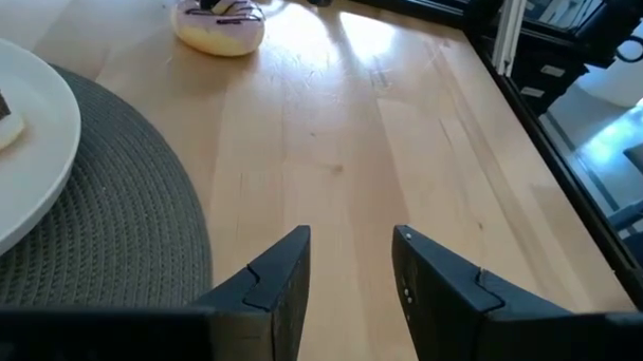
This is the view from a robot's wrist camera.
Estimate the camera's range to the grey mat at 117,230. It's about 19 centimetres away.
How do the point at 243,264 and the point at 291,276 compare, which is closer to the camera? The point at 291,276, by the look of it.
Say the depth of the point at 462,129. 36 centimetres from the camera.
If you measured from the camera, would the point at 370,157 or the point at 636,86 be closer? The point at 370,157 is nearer.
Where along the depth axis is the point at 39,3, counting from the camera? Estimated at 30 centimetres.
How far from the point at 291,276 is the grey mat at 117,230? I'd say 16 centimetres.
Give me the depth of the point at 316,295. It's roughly 20 centimetres from the lens.
